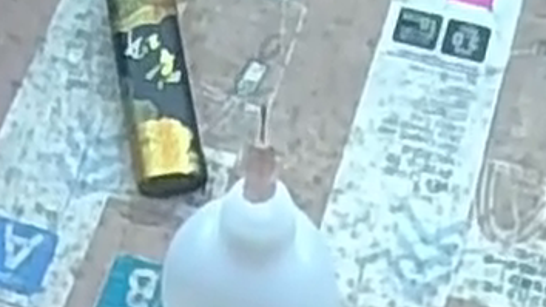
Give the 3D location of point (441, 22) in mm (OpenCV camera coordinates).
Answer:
(50, -39, 360)

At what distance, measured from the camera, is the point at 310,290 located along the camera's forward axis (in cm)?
25.9

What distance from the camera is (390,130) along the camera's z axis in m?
0.341

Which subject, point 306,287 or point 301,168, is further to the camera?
point 301,168

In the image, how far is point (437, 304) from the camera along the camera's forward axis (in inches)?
12.44

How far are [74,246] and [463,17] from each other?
0.136 meters

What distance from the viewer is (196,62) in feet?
1.139

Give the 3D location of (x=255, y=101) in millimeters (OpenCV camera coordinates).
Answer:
(-5, -15, 344)

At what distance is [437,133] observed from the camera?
34.1 cm

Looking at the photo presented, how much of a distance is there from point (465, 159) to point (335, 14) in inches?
2.39

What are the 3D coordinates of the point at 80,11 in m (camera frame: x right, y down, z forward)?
(-0.058, -0.043, 0.356)

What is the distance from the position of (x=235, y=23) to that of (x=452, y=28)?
2.56 inches

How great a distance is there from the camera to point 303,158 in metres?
0.335

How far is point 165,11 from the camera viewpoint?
346mm

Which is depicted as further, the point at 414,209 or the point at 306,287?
the point at 414,209

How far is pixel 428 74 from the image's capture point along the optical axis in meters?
0.351

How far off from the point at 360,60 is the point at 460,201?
0.053 m

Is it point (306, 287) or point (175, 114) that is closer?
point (306, 287)

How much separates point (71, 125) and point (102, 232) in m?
0.035

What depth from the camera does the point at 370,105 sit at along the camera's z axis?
34.5 cm

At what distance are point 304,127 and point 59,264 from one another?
0.080 meters
